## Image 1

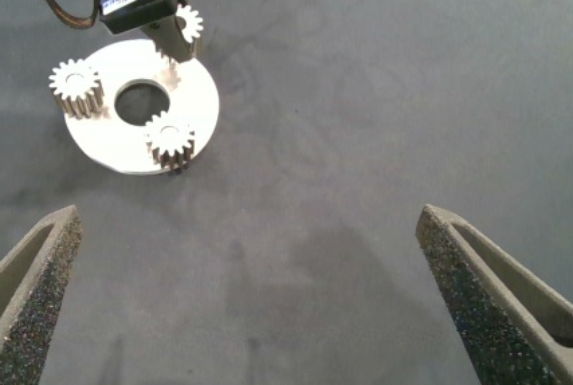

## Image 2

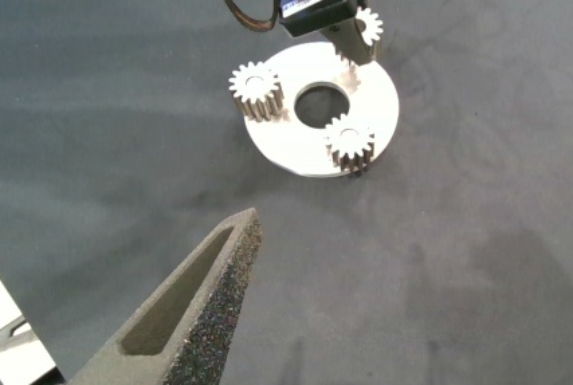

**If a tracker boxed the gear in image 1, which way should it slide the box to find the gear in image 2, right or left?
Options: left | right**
right

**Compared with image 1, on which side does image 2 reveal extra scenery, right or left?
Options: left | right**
left

